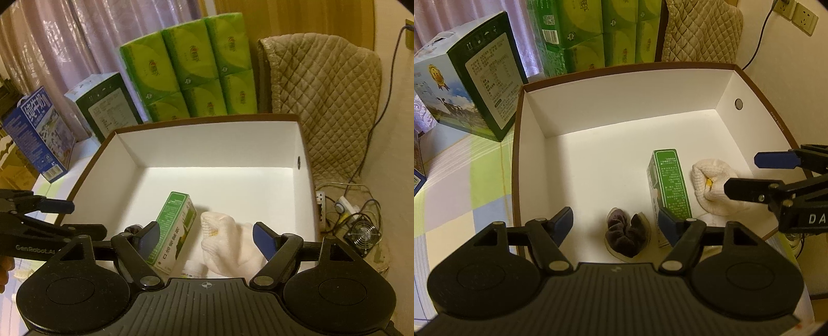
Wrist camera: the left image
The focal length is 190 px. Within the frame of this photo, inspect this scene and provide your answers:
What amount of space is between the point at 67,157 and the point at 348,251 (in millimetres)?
738

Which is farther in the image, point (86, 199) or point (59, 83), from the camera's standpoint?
point (59, 83)

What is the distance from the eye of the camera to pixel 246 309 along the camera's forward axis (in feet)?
0.15

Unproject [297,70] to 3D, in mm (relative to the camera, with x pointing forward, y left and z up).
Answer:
(401, -233, 278)

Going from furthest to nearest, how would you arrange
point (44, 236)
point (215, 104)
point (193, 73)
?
point (215, 104) > point (193, 73) > point (44, 236)

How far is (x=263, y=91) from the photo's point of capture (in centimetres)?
45.6

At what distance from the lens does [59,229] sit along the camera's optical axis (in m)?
0.12

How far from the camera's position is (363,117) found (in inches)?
17.86

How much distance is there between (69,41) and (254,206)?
1.63 meters

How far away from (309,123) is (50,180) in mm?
841

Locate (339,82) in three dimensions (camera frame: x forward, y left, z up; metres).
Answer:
(0.405, -0.378, 0.274)

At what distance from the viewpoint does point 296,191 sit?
0.945ft

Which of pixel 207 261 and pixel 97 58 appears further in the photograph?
pixel 97 58

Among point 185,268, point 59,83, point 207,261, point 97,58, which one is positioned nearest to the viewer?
point 207,261

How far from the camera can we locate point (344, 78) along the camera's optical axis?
0.39m

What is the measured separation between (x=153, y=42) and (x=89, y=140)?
0.49m

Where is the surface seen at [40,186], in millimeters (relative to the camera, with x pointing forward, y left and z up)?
(515, 607, -29)

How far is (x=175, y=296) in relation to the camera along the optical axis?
5.0 cm

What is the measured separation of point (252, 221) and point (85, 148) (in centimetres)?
60.2

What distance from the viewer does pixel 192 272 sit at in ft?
0.85

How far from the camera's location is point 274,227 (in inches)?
10.91

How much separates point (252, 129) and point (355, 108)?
0.45 meters

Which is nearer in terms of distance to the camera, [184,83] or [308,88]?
[184,83]
